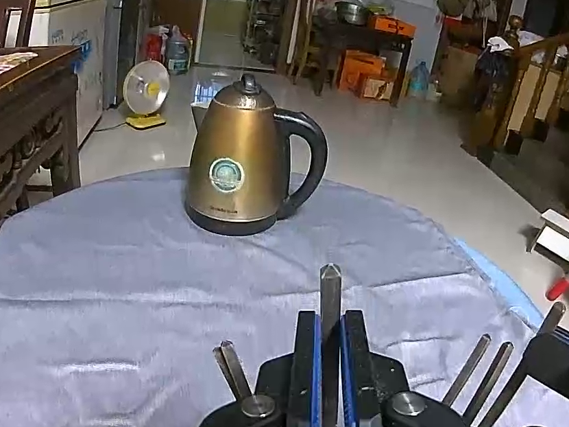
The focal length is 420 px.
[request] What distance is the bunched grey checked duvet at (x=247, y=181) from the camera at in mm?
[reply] No bunched grey checked duvet in view
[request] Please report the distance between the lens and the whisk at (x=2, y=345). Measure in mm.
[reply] No whisk in this image
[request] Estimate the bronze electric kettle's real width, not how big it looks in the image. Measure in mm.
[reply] 208
